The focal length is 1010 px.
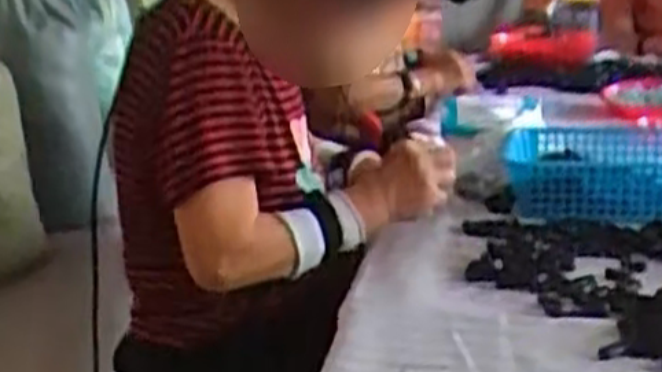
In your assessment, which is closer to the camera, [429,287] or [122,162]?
[429,287]

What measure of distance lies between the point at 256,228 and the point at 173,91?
325 mm

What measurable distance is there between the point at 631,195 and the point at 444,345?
0.48m

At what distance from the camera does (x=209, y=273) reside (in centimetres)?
104.6

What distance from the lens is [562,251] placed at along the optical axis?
1135 millimetres

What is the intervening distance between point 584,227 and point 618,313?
314mm

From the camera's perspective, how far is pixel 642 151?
130.3cm

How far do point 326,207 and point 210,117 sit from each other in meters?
0.27

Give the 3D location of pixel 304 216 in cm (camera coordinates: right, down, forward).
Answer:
(-3.0, 3.4, 113.9)

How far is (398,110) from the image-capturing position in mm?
2147

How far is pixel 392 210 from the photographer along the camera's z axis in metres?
1.20

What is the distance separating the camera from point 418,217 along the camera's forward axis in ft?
4.00

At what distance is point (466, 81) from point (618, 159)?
0.82 meters

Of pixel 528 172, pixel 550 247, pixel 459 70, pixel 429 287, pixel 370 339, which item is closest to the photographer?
pixel 370 339

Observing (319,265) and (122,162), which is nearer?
(319,265)

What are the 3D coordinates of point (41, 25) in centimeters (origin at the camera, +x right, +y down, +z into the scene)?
(-79.1, -43.9, 279.3)

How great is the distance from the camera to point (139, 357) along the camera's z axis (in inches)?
48.20

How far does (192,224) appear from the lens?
101.1cm

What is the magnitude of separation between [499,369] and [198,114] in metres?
0.63

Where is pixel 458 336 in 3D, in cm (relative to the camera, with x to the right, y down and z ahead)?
(11.1, 13.2, 88.4)

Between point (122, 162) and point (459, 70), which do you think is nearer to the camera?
point (122, 162)

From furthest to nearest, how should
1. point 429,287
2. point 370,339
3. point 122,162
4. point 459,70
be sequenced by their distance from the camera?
point 459,70
point 122,162
point 429,287
point 370,339

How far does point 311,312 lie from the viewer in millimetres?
1192
